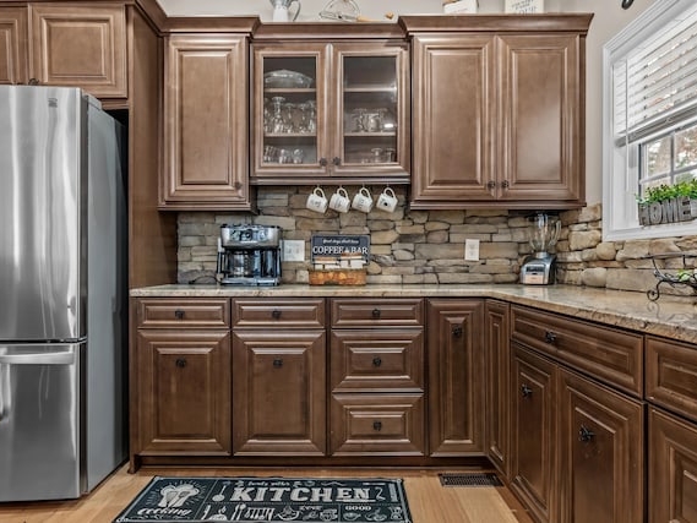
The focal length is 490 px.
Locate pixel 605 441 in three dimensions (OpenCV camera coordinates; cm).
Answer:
(71, 50, 137)

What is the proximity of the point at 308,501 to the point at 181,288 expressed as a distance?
47.9 inches

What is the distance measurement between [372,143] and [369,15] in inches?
35.8

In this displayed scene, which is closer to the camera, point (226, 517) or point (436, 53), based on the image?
point (226, 517)

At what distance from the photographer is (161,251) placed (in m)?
2.79

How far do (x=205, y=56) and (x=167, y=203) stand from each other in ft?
2.74

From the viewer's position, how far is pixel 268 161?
9.12 feet

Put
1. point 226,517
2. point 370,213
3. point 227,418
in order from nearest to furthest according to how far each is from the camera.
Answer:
1. point 226,517
2. point 227,418
3. point 370,213

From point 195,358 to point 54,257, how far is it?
775mm

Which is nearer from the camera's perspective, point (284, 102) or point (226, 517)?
point (226, 517)

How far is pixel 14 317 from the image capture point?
205 cm

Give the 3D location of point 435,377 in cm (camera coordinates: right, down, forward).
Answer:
(43, 58, 245)

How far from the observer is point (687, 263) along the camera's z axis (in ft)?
6.33

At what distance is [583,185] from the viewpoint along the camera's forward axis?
2717 mm

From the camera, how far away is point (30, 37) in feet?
7.88

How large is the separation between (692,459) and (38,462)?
234 centimetres

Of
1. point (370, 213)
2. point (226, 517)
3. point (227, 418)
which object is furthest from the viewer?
point (370, 213)

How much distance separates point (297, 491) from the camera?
7.36 feet

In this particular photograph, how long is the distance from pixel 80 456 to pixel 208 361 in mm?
661

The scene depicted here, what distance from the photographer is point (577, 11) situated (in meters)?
2.80

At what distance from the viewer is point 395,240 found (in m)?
3.08

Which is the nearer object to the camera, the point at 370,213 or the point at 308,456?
the point at 308,456

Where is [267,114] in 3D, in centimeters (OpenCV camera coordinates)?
(-46, -84, 280)
